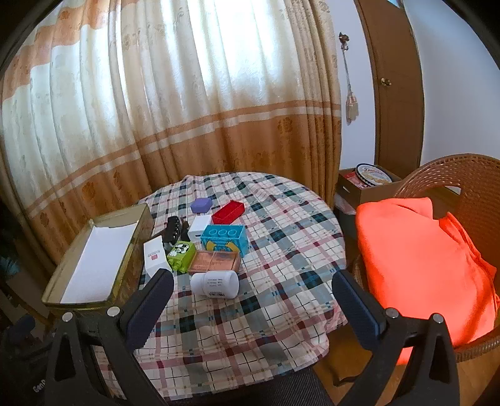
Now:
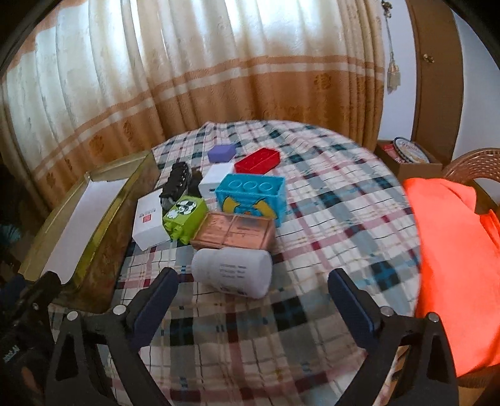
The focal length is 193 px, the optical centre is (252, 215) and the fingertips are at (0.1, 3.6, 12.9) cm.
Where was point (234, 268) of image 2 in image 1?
[216, 280]
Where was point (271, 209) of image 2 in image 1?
[236, 247]
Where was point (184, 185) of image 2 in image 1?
[178, 234]
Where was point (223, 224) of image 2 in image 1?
[207, 258]
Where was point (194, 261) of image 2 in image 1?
[191, 281]
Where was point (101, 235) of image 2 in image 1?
[123, 270]
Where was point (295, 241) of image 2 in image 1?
[253, 265]
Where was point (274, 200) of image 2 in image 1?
[237, 240]
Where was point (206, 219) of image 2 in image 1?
[196, 255]
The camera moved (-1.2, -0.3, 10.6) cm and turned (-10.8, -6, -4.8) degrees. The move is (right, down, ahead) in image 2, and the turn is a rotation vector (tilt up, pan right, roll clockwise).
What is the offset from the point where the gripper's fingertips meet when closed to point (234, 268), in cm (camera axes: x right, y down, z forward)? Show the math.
In image 1: (216, 280)
Lens distortion: too large to triangulate
Depth: about 12.3 cm
Right of the camera = (x - centre x) * depth / focal length = (234 - 252) * 12.3 / 193 = -1.1 cm
Down from the camera = (y - centre y) * depth / focal length = (268 - 215) * 12.3 / 193 = 3.4 cm
Offset = (right, down, depth) - fingertips = (-1.1, 3.4, 12.3) - (0.1, 3.6, 12.9) = (-1.2, -0.2, -0.6) cm
Between the fingers? yes
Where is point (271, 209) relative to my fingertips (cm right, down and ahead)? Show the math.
In image 1: (236, 247)
Lens distortion: small
Without the rotation = (236, 247) rotated by (10.8, 6, 4.8) degrees = (255, 210)
Shift in x = 255 - 271 = -16 px
Pixels from centre = 255 - 252 = 3 px
Depth = (focal length * move right - pixels from centre * move ahead) / shift = (193 * (-1.2) - 3 * 10.6) / (-16) = (-231.6 - 31.8) / (-16) = -263.4 / (-16) = 16.5 cm
Right of the camera = (x - centre x) * depth / focal length = (271 - 252) * 16.5 / 193 = 1.6 cm
Down from the camera = (y - centre y) * depth / focal length = (209 - 215) * 16.5 / 193 = -0.5 cm
Offset = (right, down, depth) - fingertips = (1.6, -0.5, 16.5) - (0.1, 3.6, 12.9) = (1.5, -4.1, 3.6) cm
Between the fingers? no
